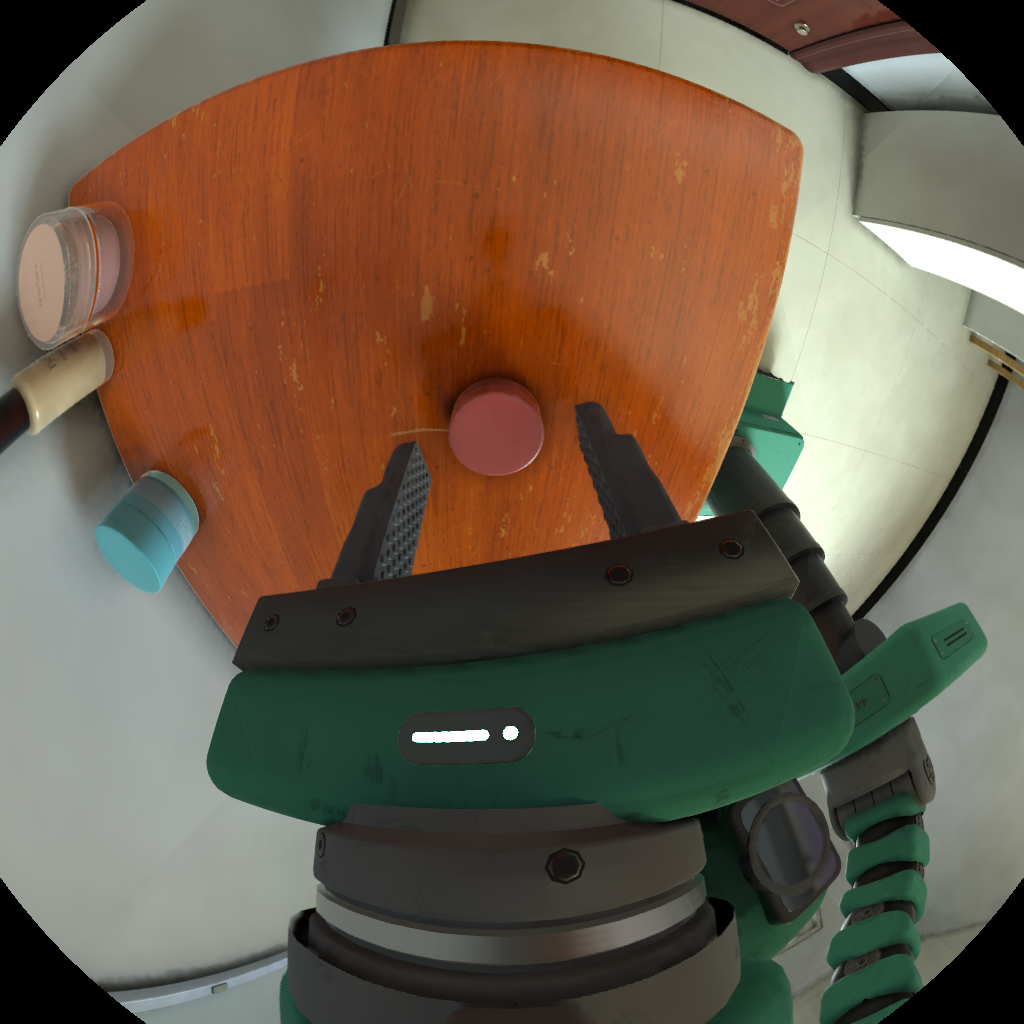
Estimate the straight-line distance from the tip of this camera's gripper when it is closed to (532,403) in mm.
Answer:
21

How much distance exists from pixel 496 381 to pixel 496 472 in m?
0.040

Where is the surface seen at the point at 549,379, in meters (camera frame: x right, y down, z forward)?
(0.016, -0.058, 0.158)

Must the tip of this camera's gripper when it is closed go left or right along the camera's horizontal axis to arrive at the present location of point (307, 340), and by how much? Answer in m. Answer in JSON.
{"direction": "left", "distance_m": 0.085}

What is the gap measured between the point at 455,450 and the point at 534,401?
0.040 meters

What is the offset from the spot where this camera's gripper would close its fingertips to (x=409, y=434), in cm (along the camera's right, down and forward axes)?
(-4.3, -0.9, 2.3)

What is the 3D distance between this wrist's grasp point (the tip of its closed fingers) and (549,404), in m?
0.034

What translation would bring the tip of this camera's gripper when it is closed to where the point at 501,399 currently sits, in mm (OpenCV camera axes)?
(1, -16, -6)

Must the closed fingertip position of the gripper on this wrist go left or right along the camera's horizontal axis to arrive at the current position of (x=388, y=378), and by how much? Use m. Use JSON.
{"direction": "left", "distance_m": 0.049}

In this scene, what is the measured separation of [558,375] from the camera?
15.7cm

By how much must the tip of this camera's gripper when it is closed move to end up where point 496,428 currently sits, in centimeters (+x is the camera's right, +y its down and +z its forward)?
(-0.1, -0.6, 0.3)

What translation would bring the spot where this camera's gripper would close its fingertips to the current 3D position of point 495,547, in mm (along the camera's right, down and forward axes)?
(-5, 49, 72)

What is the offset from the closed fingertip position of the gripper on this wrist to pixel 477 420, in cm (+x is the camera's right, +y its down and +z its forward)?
(-0.9, -0.9, 0.0)

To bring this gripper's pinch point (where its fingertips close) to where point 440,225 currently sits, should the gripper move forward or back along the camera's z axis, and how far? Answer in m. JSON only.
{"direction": "back", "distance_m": 0.036}

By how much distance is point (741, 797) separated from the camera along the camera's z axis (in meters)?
0.032

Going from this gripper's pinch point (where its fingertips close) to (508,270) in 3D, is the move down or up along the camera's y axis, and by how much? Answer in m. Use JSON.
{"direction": "up", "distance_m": 0.066}

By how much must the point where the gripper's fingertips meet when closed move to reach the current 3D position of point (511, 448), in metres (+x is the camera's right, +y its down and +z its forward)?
(0.005, 0.001, 0.009)

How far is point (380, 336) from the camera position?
14.2 centimetres

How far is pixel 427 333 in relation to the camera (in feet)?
0.468

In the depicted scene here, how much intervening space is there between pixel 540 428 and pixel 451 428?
0.120 ft
